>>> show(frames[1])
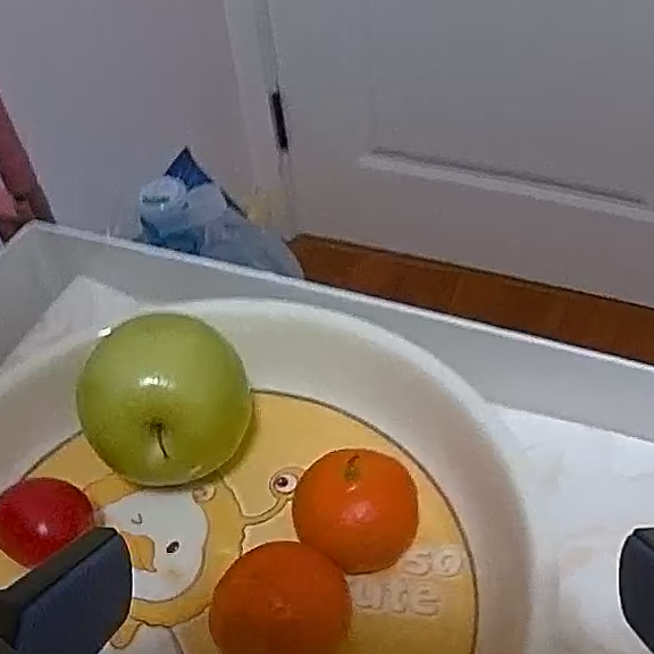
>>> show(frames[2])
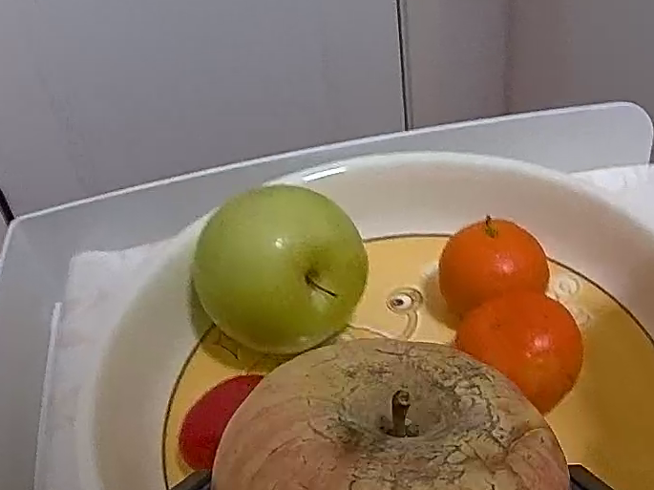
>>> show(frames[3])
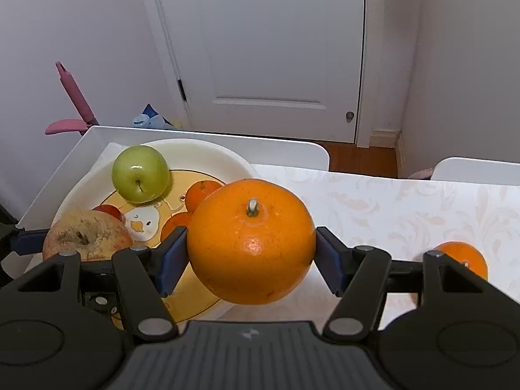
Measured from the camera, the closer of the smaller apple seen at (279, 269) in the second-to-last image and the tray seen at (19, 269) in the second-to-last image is the smaller apple.
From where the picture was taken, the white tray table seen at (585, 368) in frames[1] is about 26 cm away.
